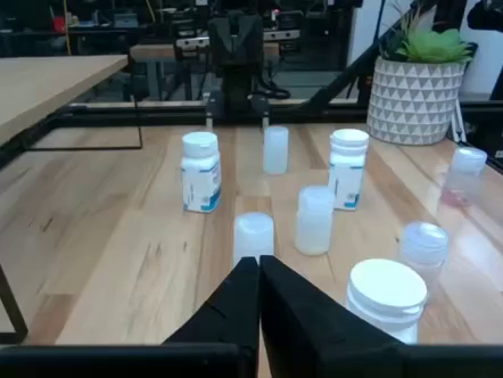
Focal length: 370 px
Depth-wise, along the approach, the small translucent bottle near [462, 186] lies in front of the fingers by 305 mm.
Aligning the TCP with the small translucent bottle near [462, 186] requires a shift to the right.
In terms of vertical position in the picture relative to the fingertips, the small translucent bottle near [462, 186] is further up.
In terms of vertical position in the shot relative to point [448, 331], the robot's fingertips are further up.
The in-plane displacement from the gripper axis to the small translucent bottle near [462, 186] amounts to 262 mm to the right and 62 mm down.
